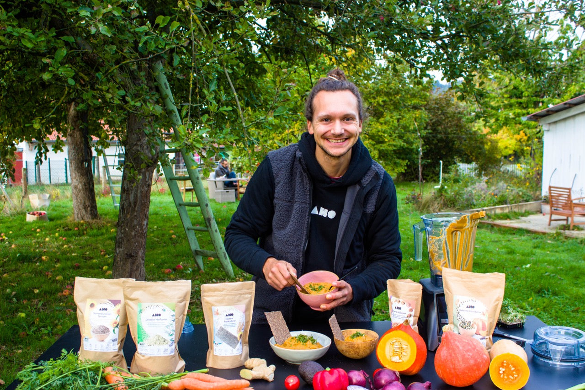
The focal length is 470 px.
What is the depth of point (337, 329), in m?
1.779
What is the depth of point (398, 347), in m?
1.586
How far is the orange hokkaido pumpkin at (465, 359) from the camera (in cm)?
151.6
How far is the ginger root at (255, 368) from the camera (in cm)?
155.5
